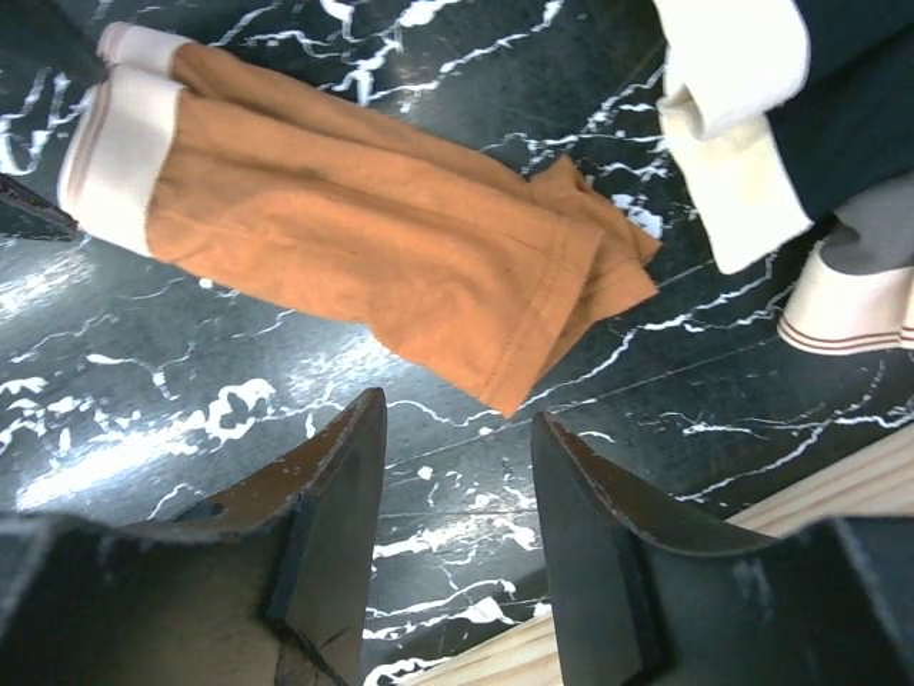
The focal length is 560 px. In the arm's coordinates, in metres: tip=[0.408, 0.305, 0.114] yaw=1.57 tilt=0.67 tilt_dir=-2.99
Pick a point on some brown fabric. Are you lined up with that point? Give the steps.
Brown fabric: pixel (312, 203)
Where the gripper would land if lowered vertically: (480, 360)
Gap right in the image ≈ -0.063 m
Gap up in the image ≈ 0.061 m
Image right, in the arm's axes = (cos(yaw), sin(yaw)) = (cos(1.57), sin(1.57)) = (0.001, 1.000)
Image up, in the arm's axes = (-sin(yaw), cos(yaw)) = (-1.000, 0.001)
Move = gap right · image right + gap up · image up = -0.063 · (0.001, 1.000) + 0.061 · (-1.000, 0.001) = (-0.061, -0.063) m
Target = tip + move = (0.408, 0.305) + (-0.061, -0.063) = (0.347, 0.242) m
Length of the move = √((-0.061)² + (-0.063)²) = 0.088 m
Lined up (within 0.02 m)? 0.088 ≥ 0.02, so no
